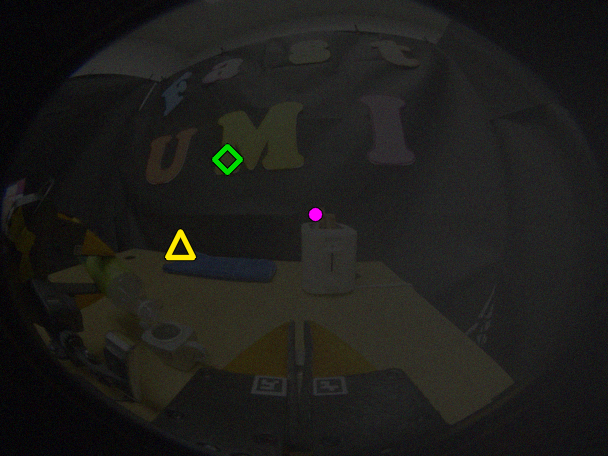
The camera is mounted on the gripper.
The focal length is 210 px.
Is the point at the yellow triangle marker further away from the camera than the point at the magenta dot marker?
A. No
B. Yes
B
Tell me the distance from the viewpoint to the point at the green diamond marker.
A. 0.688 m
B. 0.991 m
A
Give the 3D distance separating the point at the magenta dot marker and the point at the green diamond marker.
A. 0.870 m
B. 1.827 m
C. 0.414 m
C
